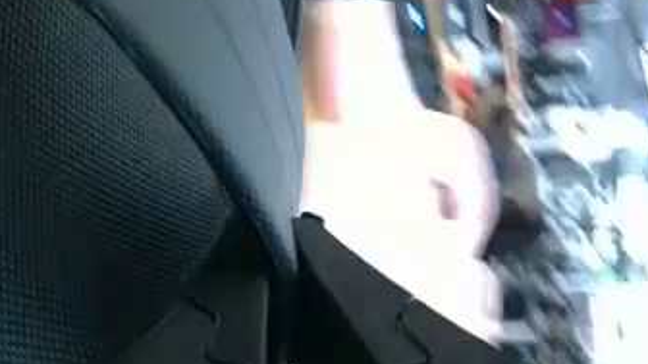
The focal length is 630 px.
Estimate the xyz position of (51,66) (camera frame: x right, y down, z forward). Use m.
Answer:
(-0.055, -0.023, 0.118)

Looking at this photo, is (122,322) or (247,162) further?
(122,322)

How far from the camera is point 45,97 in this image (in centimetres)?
11.9

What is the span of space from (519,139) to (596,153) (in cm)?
43.1

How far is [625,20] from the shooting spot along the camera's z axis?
3.921 metres

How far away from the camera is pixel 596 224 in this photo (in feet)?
13.639

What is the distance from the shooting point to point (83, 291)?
0.410 feet

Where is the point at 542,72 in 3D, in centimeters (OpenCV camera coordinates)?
(131.0, -68.2, 406.3)

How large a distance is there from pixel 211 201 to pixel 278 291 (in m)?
0.064

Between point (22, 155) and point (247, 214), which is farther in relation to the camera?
point (22, 155)

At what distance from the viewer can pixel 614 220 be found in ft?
13.534

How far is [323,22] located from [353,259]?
297 millimetres

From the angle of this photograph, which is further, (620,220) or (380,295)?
(620,220)

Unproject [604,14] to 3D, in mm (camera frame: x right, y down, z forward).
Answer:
(1619, -996, 3932)

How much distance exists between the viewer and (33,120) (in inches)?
4.64

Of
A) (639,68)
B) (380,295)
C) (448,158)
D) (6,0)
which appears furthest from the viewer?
(639,68)

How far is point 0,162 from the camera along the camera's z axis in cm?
11.3

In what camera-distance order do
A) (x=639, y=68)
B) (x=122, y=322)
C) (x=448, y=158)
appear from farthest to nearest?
(x=639, y=68) → (x=448, y=158) → (x=122, y=322)

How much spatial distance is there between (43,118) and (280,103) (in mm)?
49

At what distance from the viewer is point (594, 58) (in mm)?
3991

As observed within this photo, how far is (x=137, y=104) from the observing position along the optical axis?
13.4 centimetres

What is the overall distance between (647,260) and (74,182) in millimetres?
4459
